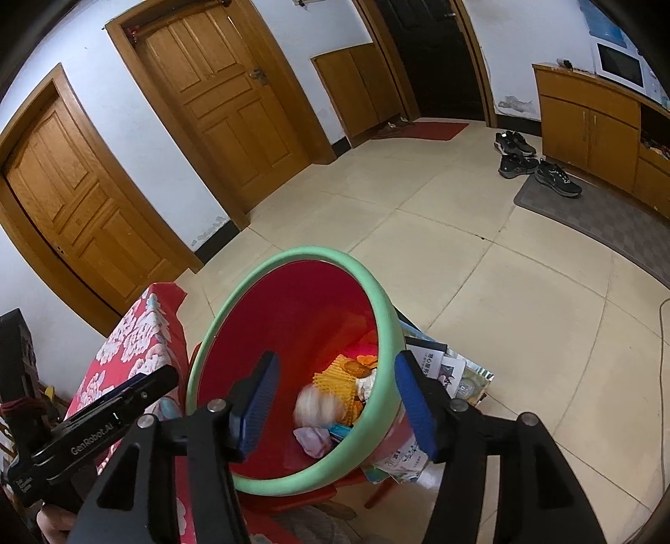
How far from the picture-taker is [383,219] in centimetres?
116.3

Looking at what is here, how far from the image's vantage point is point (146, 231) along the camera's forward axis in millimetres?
1450

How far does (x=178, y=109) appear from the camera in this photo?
1165mm

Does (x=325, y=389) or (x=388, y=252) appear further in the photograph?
(x=388, y=252)

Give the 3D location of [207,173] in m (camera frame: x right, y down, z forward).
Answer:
(-0.842, -0.777, 1.416)

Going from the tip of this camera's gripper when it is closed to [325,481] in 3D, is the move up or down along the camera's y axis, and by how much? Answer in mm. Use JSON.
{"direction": "down", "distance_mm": 94}

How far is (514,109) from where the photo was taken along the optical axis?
45.57 inches

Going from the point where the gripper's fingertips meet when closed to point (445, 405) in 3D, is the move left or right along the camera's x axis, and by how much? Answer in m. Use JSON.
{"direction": "right", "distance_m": 0.037}

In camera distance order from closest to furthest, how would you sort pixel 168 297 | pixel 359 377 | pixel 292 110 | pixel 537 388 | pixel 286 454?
pixel 286 454 < pixel 359 377 < pixel 168 297 < pixel 537 388 < pixel 292 110

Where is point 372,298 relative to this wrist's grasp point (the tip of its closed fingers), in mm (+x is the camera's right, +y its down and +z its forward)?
(27, -31, 68)

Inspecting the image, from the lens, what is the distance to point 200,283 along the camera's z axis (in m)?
1.52

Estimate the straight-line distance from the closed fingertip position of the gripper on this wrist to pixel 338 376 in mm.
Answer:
312

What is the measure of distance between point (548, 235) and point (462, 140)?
1101 millimetres

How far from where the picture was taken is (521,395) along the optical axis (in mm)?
489

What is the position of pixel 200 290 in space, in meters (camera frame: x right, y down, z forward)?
(-0.853, -0.002, 1.465)

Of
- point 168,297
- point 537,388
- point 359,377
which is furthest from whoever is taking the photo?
point 537,388

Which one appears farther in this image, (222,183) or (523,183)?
(222,183)

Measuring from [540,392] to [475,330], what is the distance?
0.27 meters

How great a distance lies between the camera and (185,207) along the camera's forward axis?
4.659 ft

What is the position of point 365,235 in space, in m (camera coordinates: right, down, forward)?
(0.135, -0.250, 1.137)

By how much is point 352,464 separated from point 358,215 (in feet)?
4.04

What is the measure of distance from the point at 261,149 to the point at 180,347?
1890mm

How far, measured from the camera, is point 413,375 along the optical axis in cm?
9.9

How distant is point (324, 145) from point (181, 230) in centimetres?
125.9

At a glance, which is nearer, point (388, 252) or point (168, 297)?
point (168, 297)

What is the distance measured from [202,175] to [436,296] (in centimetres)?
154.9

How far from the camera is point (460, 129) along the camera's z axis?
1.55 m
